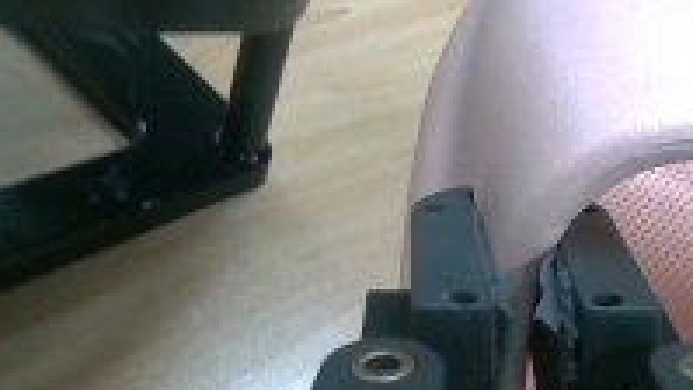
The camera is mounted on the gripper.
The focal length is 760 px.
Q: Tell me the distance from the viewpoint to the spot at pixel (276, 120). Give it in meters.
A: about 0.337m
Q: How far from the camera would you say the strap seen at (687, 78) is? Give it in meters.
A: about 0.093m
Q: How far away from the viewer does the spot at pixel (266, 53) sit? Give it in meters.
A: about 0.266m
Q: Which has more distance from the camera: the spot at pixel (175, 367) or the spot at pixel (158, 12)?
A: the spot at pixel (175, 367)
